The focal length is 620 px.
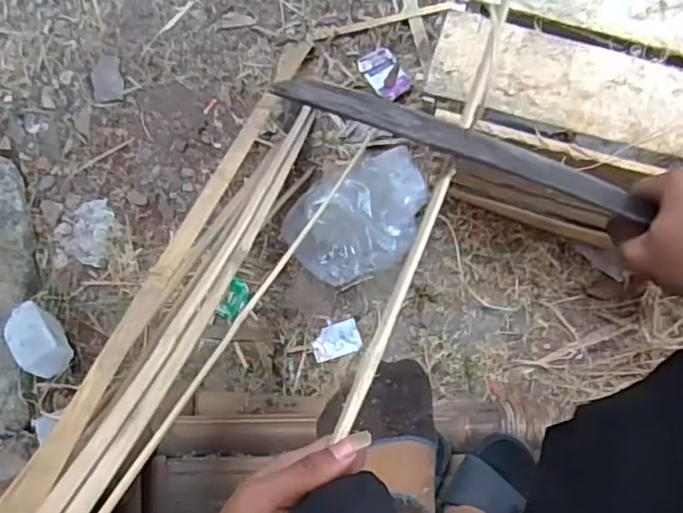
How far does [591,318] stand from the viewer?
1.098m

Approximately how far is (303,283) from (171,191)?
12.60 inches

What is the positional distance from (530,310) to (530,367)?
101 mm

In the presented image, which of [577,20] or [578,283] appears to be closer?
[577,20]

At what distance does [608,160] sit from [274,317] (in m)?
0.642

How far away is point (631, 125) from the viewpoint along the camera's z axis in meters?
0.706

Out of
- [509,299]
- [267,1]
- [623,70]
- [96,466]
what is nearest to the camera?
[96,466]

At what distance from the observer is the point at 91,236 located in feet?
4.020

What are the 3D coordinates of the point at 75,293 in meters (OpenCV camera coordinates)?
(-0.521, 0.075, 1.206)

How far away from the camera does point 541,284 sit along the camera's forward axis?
110.9cm

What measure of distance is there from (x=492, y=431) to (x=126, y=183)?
2.745 feet

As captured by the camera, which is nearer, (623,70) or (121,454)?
(121,454)

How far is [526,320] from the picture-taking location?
3.629 feet

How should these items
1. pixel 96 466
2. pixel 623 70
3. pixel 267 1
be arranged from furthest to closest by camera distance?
pixel 267 1 > pixel 623 70 > pixel 96 466

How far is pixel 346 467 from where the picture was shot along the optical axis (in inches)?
12.07

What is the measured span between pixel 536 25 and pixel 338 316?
60.3cm

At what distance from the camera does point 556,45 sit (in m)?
0.732

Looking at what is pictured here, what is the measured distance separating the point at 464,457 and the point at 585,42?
0.538 metres

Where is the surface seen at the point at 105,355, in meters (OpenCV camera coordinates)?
(-0.236, 0.100, 0.609)

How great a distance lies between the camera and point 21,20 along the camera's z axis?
4.259 feet

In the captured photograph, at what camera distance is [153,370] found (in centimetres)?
62.9

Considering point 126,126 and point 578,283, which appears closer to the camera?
point 578,283

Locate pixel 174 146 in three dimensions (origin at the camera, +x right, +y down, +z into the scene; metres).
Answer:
(-0.327, -0.210, 1.226)
